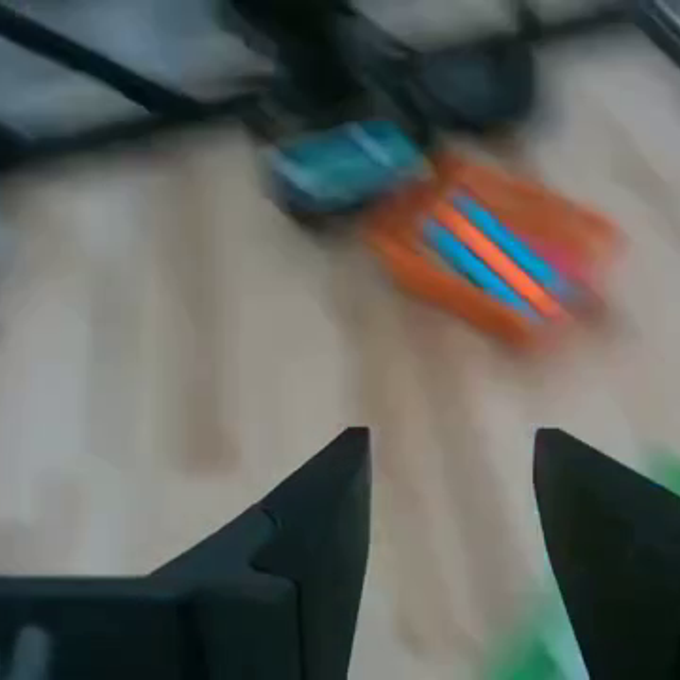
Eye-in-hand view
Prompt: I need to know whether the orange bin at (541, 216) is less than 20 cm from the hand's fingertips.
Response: no

